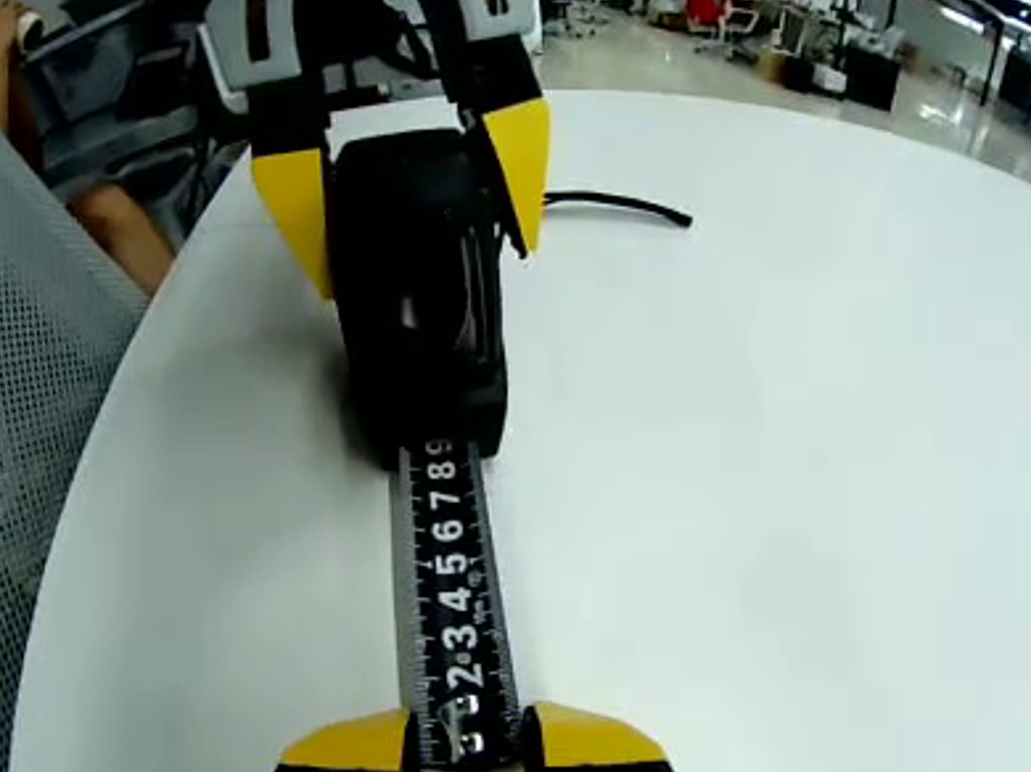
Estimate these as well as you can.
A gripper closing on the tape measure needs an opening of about 2.4 centimetres.
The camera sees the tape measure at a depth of 11.7 centimetres.
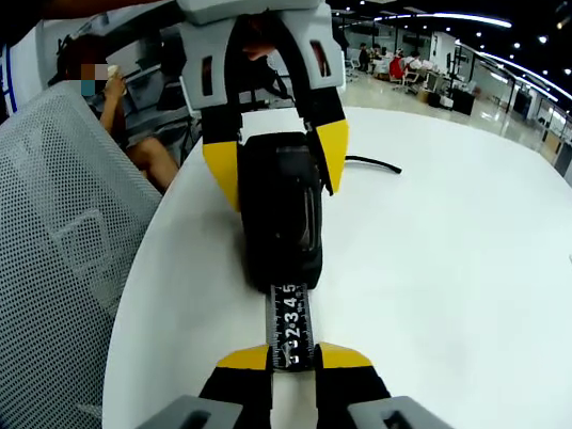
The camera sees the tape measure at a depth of 11.8 centimetres.
